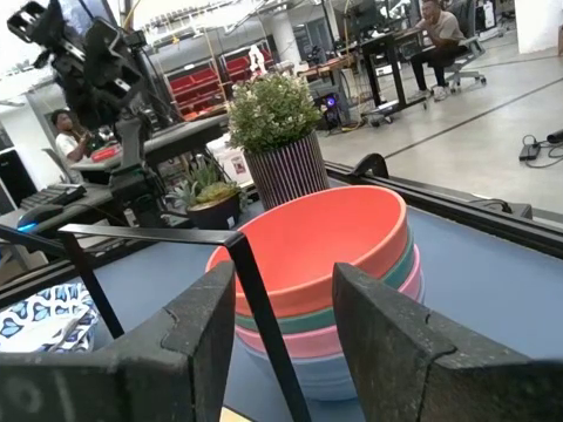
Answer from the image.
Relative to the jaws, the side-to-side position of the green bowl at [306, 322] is 23 millimetres to the right.
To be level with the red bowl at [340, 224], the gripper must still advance 209 millimetres.
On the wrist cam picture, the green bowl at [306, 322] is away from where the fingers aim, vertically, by 82 millimetres down.
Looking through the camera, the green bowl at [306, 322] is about 221 millimetres away.
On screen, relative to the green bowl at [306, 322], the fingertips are higher.
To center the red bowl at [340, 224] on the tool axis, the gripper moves 68 millimetres to the right and 69 millimetres down.
